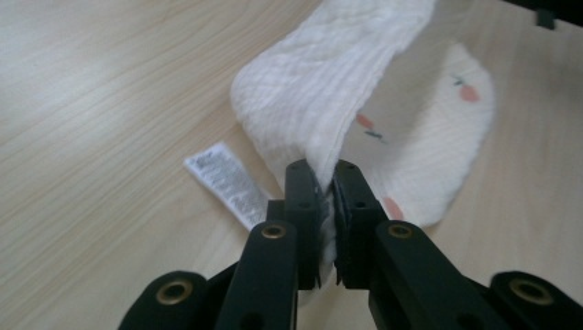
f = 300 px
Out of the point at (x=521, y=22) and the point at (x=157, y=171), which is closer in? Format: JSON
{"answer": "point at (x=157, y=171)"}
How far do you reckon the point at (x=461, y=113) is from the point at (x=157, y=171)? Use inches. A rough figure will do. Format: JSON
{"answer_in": 9}
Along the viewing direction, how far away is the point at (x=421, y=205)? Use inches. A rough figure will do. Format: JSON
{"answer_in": 7}
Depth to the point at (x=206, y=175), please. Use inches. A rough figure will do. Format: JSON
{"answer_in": 7}
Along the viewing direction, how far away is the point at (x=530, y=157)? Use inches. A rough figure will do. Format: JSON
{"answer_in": 9}
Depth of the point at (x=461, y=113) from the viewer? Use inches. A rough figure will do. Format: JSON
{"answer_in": 9}
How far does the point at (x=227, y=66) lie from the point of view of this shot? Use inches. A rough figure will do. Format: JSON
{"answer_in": 10}
